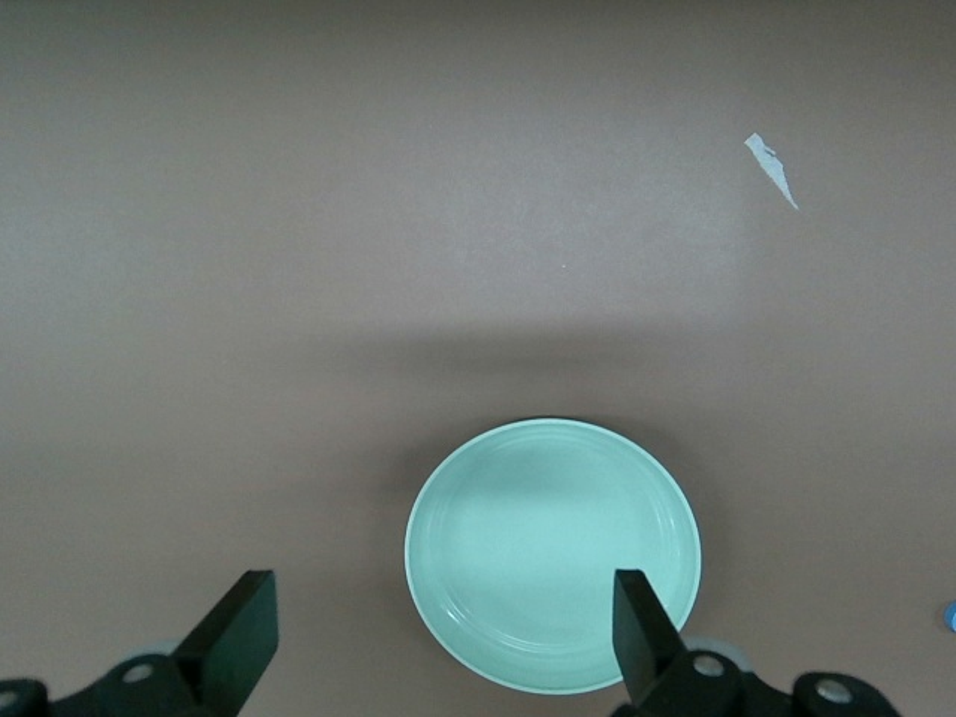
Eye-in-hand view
[request] The green plate located at [548, 551] left of the gripper? (yes/no)
[reply] No.
[request] How much should the hand move in the plane normal to the approach direction to point right at the white scrap located at [771, 165]? Report lengths in meters. Reply in plain English.
[reply] 0.191 metres to the right and 0.170 metres up to line up with the white scrap located at [771, 165].
[request] How far must the end effector move forward until its tips are level with the white scrap located at [771, 165]? Report lengths in meters. Tell me briefly.
[reply] 0.213 metres.
[request] Estimate how much forward motion is left before the fingertips draw level with the green plate located at [548, 551]. Report lengths in meters. Tell me briefly.
[reply] About 0.238 metres.
